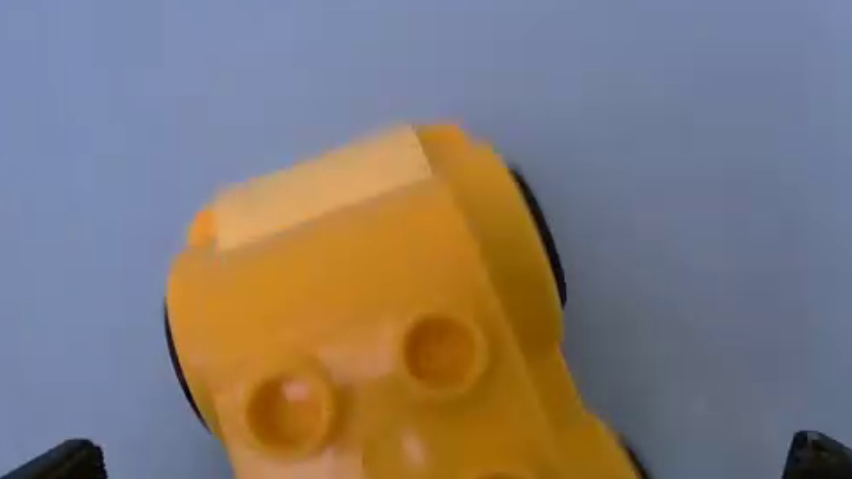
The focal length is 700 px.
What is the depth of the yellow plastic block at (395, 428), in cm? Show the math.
Real size ≈ 4.1 cm
Edges: (237, 478), (569, 375)
Apparent size = √((569 − 237)² + (478 − 375)²) = 348 px
Depth = focal length × real size ÷ apparent size = 700 × 4.1 ÷ 348 = 8.2 cm
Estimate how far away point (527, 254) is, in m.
0.09
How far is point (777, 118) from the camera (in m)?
0.14
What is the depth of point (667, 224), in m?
0.14
